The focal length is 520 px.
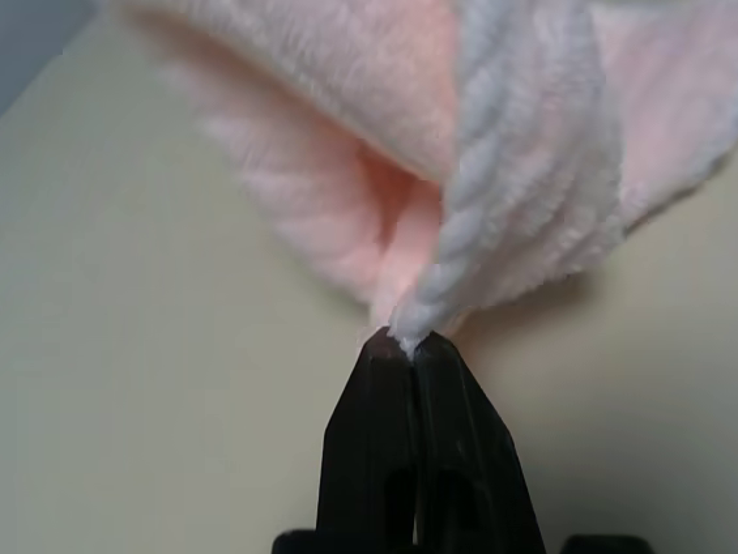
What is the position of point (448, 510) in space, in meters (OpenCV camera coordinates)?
(0.012, 0.035, 0.076)

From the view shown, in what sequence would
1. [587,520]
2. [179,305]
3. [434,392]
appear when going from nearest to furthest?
[434,392] → [587,520] → [179,305]

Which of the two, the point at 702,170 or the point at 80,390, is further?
the point at 80,390

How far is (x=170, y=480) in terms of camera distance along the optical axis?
0.183 meters

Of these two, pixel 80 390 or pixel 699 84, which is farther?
pixel 80 390

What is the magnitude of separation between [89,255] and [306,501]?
0.251 meters

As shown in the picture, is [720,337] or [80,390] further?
[80,390]

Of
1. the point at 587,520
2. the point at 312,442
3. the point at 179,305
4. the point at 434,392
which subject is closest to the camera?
the point at 434,392

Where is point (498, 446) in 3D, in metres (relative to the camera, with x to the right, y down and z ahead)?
(0.020, 0.026, 0.079)

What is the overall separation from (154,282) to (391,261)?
0.168 m

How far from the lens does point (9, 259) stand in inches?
15.80

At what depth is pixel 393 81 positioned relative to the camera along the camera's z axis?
97mm

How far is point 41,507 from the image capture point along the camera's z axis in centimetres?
21.1

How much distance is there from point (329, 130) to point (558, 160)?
0.055 metres

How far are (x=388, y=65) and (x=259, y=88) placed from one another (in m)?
0.037

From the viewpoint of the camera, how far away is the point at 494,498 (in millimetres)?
70

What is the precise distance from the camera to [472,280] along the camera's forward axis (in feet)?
0.356

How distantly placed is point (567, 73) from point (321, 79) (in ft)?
0.146

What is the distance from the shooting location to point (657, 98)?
150mm

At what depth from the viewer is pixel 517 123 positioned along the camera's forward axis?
0.304ft

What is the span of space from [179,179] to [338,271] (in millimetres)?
214

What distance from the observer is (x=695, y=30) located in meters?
0.159

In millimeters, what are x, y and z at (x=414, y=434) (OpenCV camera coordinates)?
(7, 26, 83)
